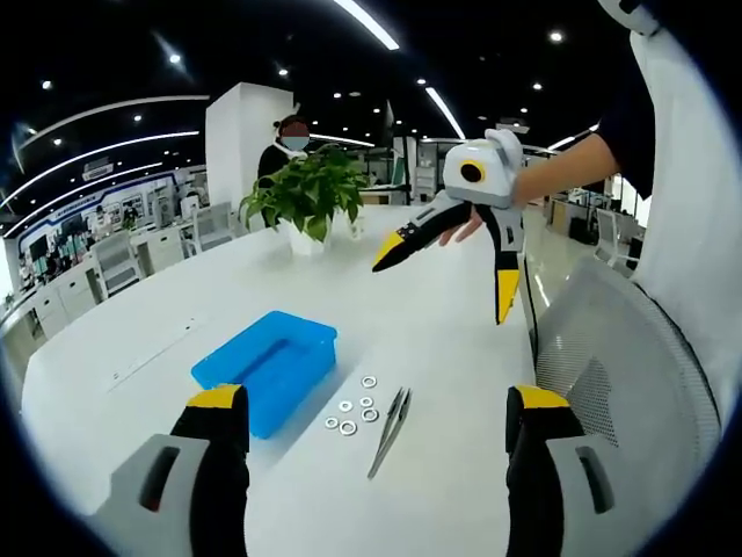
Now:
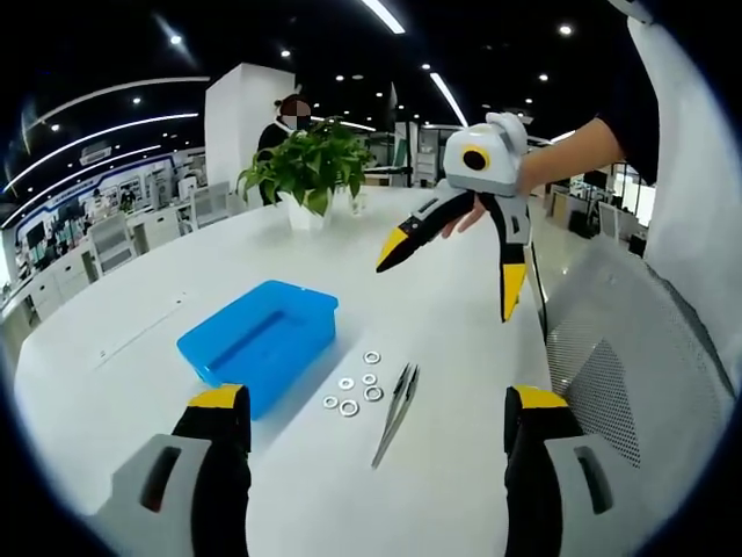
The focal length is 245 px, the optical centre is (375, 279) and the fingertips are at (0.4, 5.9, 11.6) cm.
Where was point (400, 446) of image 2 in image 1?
[395, 460]
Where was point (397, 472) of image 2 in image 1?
[393, 484]
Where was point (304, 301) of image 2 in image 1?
[306, 331]
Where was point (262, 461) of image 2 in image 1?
[271, 474]
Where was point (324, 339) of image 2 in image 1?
[325, 366]
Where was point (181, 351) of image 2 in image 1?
[195, 378]
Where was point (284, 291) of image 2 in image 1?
[288, 322]
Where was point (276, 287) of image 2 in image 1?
[280, 317]
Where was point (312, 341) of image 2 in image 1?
[314, 368]
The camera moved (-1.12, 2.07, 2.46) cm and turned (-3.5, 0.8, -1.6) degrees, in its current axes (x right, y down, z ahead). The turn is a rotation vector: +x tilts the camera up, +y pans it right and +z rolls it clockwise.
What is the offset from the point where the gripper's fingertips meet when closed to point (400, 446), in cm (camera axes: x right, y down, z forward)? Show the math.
Same point in image 1: (395, 460)
Lens distortion: too large to triangulate
Depth ~ 17.0 cm
Right of the camera ~ 2.1 cm
Down from the camera ~ 14.0 cm
Offset = (right, down, depth) - fingertips = (2.1, 14.0, 17.0) - (0.4, 5.9, 11.6) = (1.7, 8.1, 5.4) cm
Would closing now pinch that exact spot? no
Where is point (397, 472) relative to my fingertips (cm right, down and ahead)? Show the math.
Same point in image 1: (393, 484)
Lens distortion: too large to triangulate
Depth ~ 14.8 cm
Right of the camera ~ 1.7 cm
Down from the camera ~ 15.2 cm
Offset = (right, down, depth) - fingertips = (1.7, 15.2, 14.8) - (0.4, 5.9, 11.6) = (1.3, 9.3, 3.2) cm
Would closing now pinch that exact spot? no
